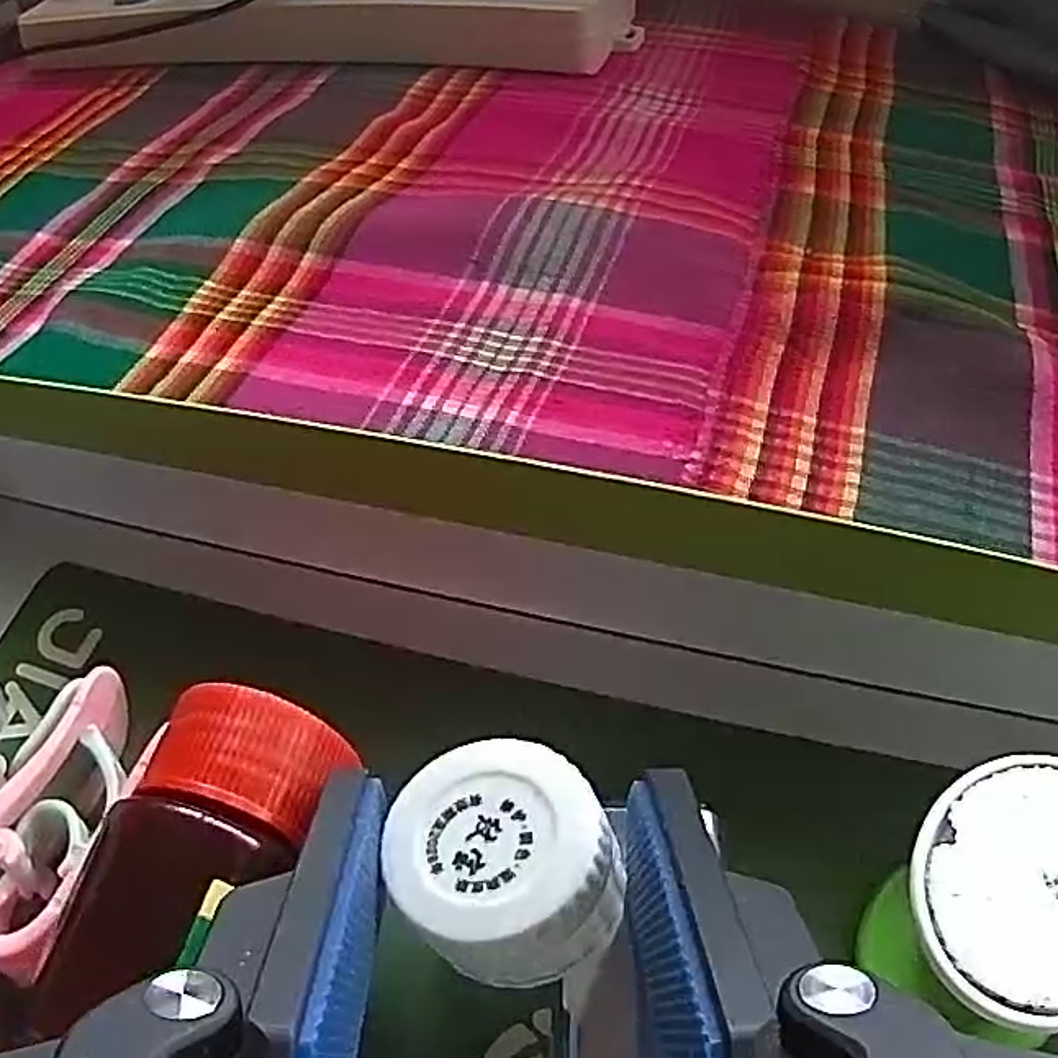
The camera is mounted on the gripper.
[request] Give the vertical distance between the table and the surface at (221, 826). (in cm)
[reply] 3.1 cm
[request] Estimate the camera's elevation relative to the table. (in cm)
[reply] 13.6 cm
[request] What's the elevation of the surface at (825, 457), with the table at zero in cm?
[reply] 0.0 cm
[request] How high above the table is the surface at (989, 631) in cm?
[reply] 2.4 cm
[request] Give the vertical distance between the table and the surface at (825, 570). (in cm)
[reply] 2.9 cm
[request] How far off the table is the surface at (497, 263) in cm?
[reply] 0.0 cm
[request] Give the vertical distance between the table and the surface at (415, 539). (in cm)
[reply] 1.9 cm
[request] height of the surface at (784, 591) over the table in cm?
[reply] 2.4 cm
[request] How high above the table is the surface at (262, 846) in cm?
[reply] 2.8 cm
